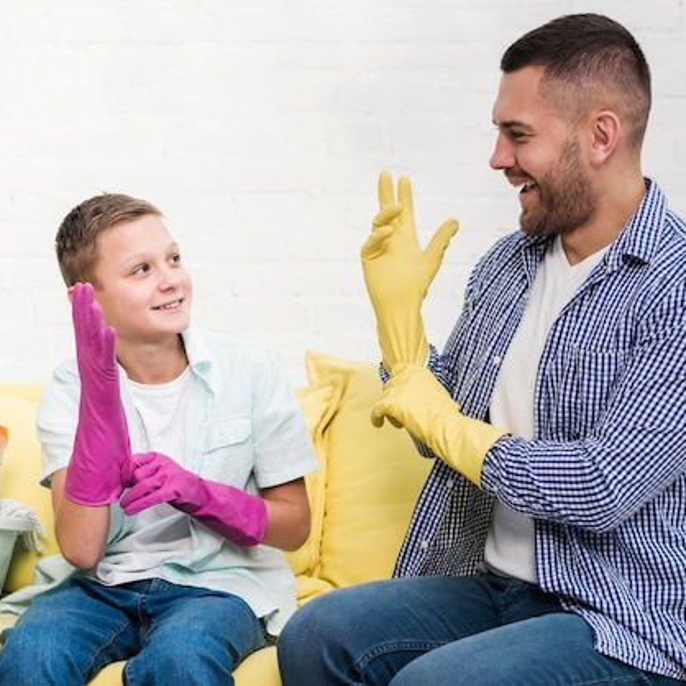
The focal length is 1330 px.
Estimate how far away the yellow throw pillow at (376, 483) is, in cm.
227.1
